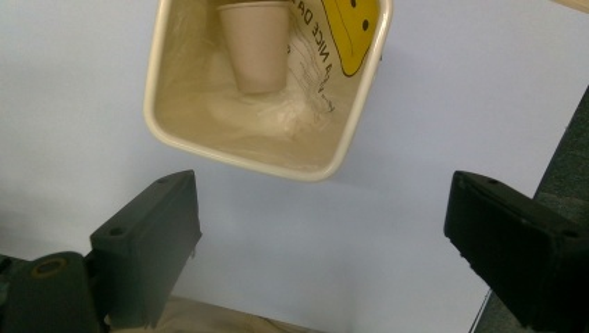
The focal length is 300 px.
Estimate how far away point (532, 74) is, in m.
0.353
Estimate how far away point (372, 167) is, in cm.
37.8
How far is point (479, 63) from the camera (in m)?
0.350
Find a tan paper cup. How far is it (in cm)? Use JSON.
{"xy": [254, 21], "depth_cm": 29.2}
